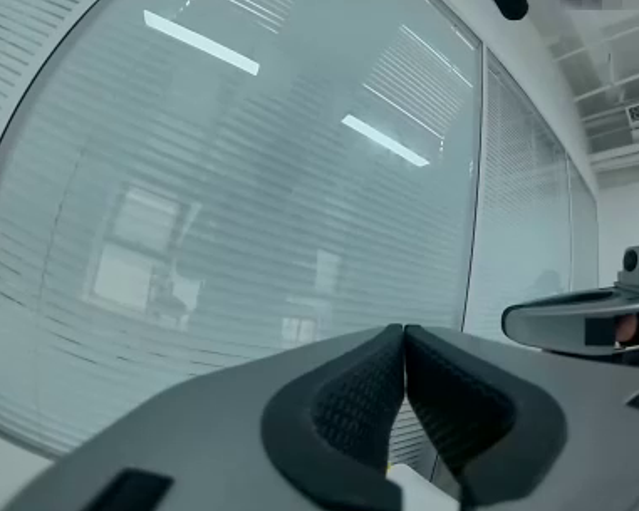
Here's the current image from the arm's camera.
distance camera the surface at (290, 295)
[1] 471 mm
[2] 877 mm
=> 1
the depth at the surface at (477, 230)?
[1] 329 mm
[2] 86 mm
[3] 168 mm
[4] 644 mm
=> 4
Tell me how far into the scene the surface at (411, 119) sits, measured from the camera.
[1] 358 mm
[2] 552 mm
=> 2
Tell me the distance from the camera to the surface at (517, 29).
[1] 1729 mm
[2] 833 mm
=> 2
Tell me the distance from the viewpoint to the surface at (321, 10).
[1] 232 mm
[2] 442 mm
[3] 1600 mm
[4] 841 mm
=> 2
Estimate the distance from the camera to the surface at (351, 103).
[1] 1073 mm
[2] 2345 mm
[3] 491 mm
[4] 224 mm
=> 3
how far the surface at (290, 295) from the surface at (321, 10)
[1] 394 mm
[2] 638 mm
=> 2
